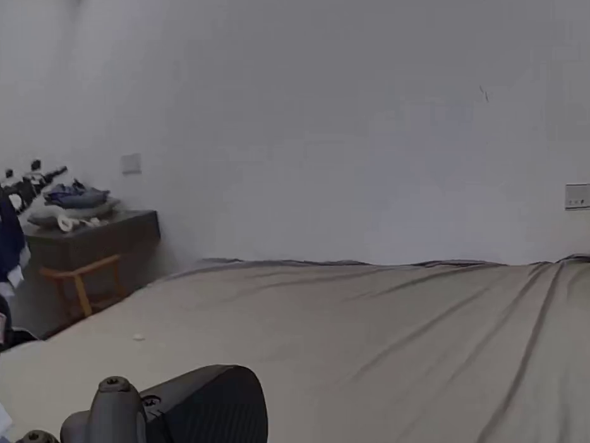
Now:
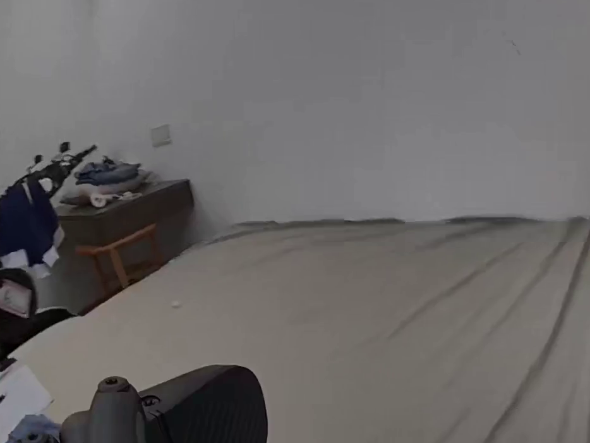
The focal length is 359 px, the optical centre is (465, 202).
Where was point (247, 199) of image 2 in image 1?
[214, 234]
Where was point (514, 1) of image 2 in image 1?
[484, 49]
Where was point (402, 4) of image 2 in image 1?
[375, 47]
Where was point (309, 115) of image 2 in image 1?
[280, 153]
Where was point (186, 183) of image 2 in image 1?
[153, 215]
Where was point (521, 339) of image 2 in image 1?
[486, 382]
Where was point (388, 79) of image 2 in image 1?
[359, 122]
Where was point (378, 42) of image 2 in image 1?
[350, 85]
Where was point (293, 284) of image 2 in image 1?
[258, 322]
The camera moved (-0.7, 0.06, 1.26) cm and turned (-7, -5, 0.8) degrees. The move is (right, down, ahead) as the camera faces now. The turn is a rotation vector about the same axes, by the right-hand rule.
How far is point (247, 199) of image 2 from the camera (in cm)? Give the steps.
Same point in image 1: (214, 234)
Lens distortion: too large to triangulate
Estimated depth ≈ 150.0 cm
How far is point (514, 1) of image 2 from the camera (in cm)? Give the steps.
Same point in image 1: (484, 49)
Lens distortion: too large to triangulate
Estimated depth ≈ 118.3 cm
